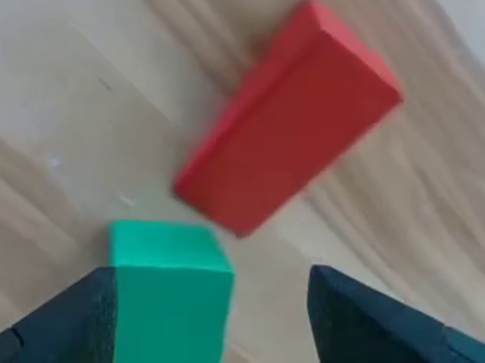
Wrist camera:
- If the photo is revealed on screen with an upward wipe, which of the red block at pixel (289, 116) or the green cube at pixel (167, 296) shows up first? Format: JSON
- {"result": "the green cube"}
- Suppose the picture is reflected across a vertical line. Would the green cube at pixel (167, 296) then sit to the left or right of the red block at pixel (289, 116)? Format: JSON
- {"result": "right"}
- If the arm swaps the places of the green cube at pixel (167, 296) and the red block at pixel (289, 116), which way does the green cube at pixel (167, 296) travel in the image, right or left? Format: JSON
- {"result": "right"}
